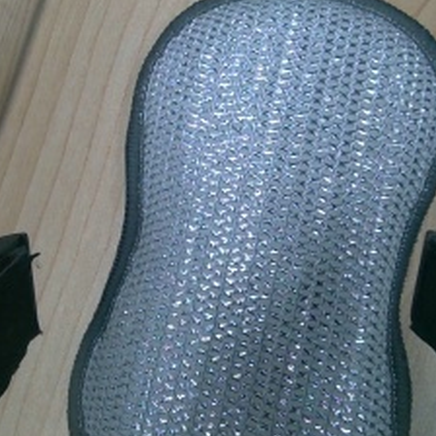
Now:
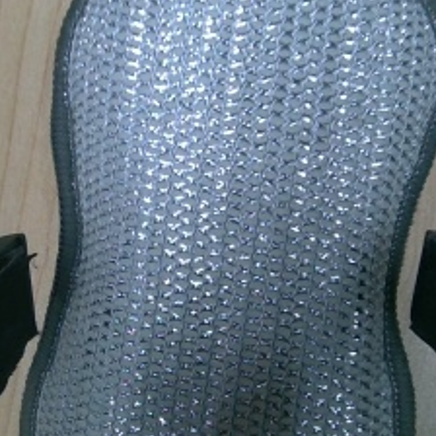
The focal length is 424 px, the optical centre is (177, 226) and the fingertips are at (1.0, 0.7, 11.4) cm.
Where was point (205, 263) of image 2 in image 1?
[241, 254]
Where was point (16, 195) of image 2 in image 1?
[89, 193]
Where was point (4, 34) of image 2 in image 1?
[95, 66]
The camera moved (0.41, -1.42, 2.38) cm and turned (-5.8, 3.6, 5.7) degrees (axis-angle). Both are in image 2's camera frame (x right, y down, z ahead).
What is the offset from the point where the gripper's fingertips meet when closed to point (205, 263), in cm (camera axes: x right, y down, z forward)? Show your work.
Same point in image 1: (241, 254)
Lens distortion: small
Without the rotation = (241, 254) rotated by (5.8, -3.6, -5.7) degrees = (214, 206)
Shift in y = 206 − 263 = -57 px
Pixels from centre = 206 − 226 = -20 px
Depth = (focal length × move down − pixels from centre × move ahead) ÷ shift = (424 × (-1.42) − (-20) × 2.38) ÷ (-57) = (-602.08 − (-47.6)) ÷ (-57) = -554.48 ÷ (-57) = 9.7 cm
Right of the camera = (x − centre x) × depth ÷ focal length = (205 − 177) × 9.7 ÷ 424 = 0.6 cm
Down from the camera = (y − centre y) × depth ÷ focal length = (263 − 226) × 9.7 ÷ 424 = 0.8 cm
Offset = (right, down, depth) − fingertips = (0.6, 0.8, 9.7) − (1.0, 0.7, 11.4) = (-0.4, 0.1, -1.7) cm
Between the fingers? yes
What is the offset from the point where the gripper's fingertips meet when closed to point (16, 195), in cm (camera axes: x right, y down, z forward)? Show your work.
Same point in image 1: (89, 193)
Lens distortion: small
Without the rotation = (89, 193) rotated by (5.8, -3.6, -5.7) degrees = (54, 159)
Shift in x = 54 − 16 = 38 px
Pixels from centre = 54 − 177 = -123 px
Depth = (focal length × move right − pixels from centre × move ahead) ÷ shift = (424 × 0.41 − (-123) × 2.38) ÷ 38 = (173.84 − (-292.74)) ÷ 38 = 466.58 ÷ 38 = 12.3 cm
Right of the camera = (x − centre x) × depth ÷ focal length = (16 − 177) × 12.3 ÷ 424 = -4.7 cm
Down from the camera = (y − centre y) × depth ÷ focal length = (195 − 226) × 12.3 ÷ 424 = -0.9 cm
Offset = (right, down, depth) − fingertips = (-4.7, -0.9, 12.3) − (1.0, 0.7, 11.4) = (-5.7, -1.6, 0.9) cm
Between the fingers? no
